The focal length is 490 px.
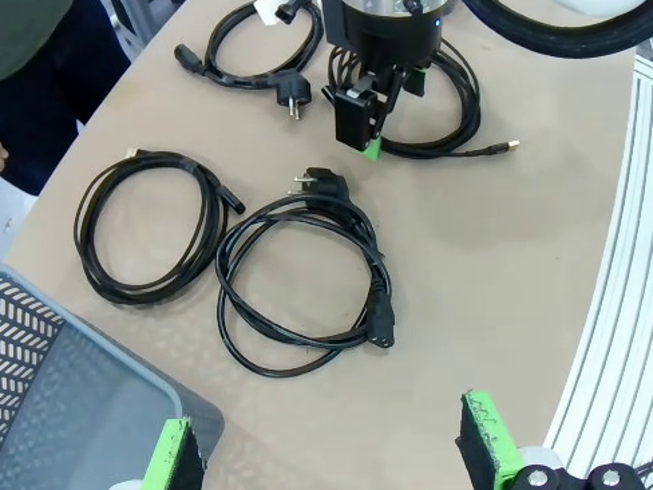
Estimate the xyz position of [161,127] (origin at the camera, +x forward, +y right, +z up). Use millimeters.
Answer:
(513, -184, 133)

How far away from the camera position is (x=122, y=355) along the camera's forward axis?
11.82 inches

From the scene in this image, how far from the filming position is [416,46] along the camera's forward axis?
0.34 m

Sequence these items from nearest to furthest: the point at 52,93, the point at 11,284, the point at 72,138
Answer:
the point at 11,284 → the point at 52,93 → the point at 72,138

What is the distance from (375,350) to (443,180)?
7.36 inches

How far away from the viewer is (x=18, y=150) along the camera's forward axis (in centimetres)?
61.7

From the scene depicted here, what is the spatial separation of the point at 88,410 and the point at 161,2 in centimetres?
156.0

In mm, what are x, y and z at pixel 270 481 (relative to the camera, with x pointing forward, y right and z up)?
(371, -46, -197)

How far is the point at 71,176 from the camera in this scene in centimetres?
49.2

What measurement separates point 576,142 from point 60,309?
21.19 inches

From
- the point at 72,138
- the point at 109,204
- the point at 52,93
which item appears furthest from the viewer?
the point at 72,138

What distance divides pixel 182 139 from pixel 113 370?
0.25 meters

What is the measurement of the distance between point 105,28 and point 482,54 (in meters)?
0.59

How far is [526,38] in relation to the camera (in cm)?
25.4

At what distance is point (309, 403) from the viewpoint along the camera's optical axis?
397mm

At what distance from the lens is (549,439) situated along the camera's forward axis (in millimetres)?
503

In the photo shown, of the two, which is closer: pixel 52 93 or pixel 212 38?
pixel 212 38

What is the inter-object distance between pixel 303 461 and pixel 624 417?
421 millimetres

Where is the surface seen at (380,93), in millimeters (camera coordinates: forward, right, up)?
(385, 45, 125)

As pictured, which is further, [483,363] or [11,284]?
[483,363]

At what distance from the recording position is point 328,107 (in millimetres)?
518

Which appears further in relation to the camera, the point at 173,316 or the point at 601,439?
the point at 601,439

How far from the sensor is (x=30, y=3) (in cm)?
49.7
